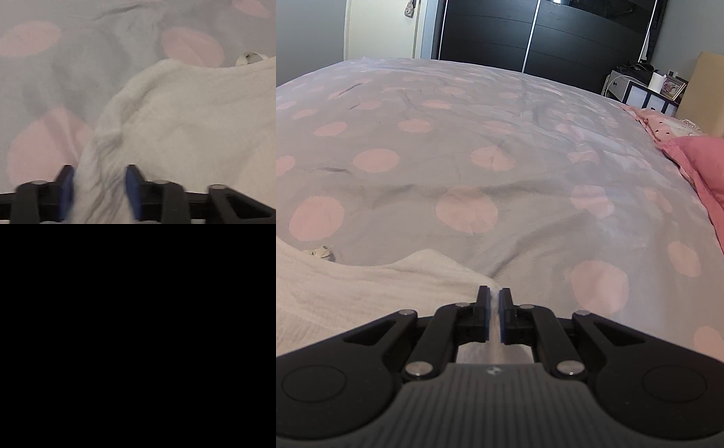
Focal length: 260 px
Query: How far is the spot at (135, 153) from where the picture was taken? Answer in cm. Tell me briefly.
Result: Close to 16 cm.
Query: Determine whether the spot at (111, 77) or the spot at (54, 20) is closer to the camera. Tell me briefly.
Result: Looks like the spot at (111, 77).
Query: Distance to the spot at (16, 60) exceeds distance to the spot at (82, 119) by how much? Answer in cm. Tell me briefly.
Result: Depth difference is 4 cm.
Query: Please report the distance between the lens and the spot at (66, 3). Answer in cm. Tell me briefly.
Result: The depth is 31 cm.
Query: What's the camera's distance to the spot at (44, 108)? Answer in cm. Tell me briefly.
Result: About 20 cm.
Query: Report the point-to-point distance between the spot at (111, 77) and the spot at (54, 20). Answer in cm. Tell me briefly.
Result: Around 12 cm, point to point.
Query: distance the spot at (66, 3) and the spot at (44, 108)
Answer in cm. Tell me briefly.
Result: Close to 18 cm.
